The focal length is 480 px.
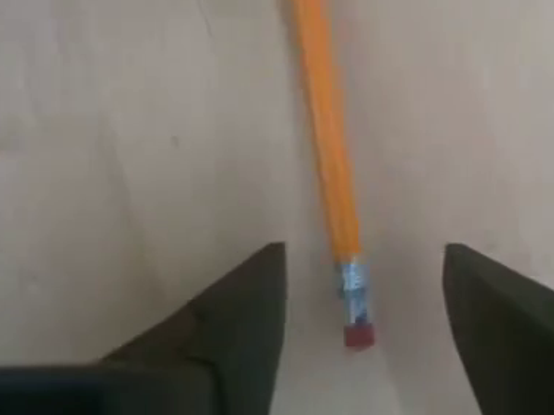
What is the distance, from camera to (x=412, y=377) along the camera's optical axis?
0.120 meters

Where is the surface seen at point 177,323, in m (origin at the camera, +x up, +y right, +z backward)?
(-0.016, -0.014, -0.070)

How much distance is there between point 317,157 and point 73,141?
0.185 feet

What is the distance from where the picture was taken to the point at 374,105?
4.69 inches

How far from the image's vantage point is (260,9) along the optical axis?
0.382 ft

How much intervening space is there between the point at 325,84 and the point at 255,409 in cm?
7.7

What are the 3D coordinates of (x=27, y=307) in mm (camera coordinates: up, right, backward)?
(-22, -55, -112)

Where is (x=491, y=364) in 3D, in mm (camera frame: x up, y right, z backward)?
(-28, 39, -81)

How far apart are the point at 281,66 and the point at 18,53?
59mm

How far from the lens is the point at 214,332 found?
0.218 feet

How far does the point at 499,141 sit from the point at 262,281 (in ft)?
0.263

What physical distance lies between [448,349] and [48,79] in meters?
0.118

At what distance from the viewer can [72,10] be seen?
0.369 feet

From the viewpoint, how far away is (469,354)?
92 mm

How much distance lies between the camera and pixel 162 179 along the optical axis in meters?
0.115

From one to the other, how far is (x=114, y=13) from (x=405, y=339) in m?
0.107

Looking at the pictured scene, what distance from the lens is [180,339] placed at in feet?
0.213

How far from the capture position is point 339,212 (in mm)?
117
